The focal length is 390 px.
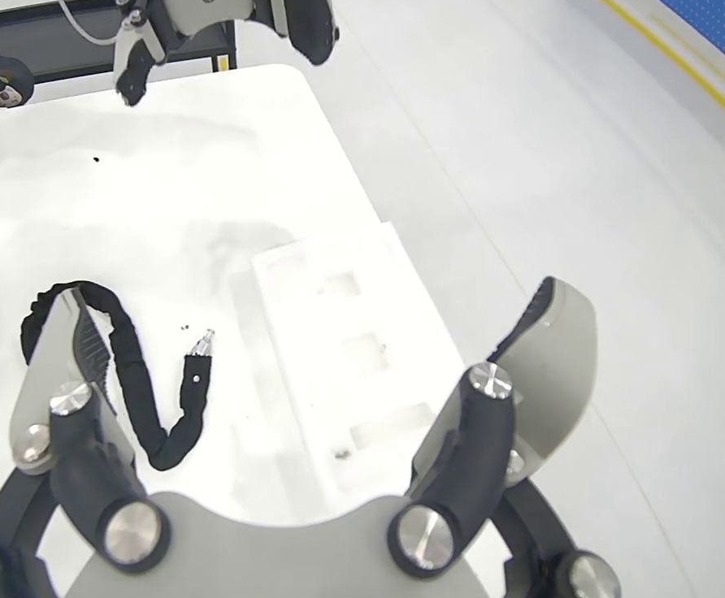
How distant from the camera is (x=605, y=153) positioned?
5.527 ft

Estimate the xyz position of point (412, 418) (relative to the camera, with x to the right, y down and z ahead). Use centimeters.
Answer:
(5.3, 13.4, 46.0)

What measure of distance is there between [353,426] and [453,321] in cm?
84.2

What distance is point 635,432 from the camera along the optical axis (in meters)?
1.215

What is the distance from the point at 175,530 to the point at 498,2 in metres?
2.691

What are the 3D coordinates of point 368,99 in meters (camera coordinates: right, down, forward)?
(0.024, -0.816, 1.542)

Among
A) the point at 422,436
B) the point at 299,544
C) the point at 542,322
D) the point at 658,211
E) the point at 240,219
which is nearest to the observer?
the point at 299,544

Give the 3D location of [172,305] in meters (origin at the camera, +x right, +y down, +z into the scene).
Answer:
(-0.245, 0.010, 0.470)

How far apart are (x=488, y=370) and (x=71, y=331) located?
100 mm

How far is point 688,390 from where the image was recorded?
130.9 centimetres

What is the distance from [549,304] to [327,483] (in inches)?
14.47

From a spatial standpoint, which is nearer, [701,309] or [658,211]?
[701,309]

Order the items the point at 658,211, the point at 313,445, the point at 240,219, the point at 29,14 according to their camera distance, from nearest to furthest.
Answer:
1. the point at 313,445
2. the point at 240,219
3. the point at 29,14
4. the point at 658,211

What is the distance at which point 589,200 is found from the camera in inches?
61.24

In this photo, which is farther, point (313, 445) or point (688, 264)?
point (688, 264)

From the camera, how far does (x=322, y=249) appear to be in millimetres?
513

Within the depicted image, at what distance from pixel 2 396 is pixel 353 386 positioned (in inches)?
15.94

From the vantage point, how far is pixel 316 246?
20.09 inches

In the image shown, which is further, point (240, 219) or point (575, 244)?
point (575, 244)

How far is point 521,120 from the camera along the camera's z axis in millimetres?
1668

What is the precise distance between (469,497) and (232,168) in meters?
0.595

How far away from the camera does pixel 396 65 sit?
166.3 centimetres

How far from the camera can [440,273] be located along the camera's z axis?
1.290 metres
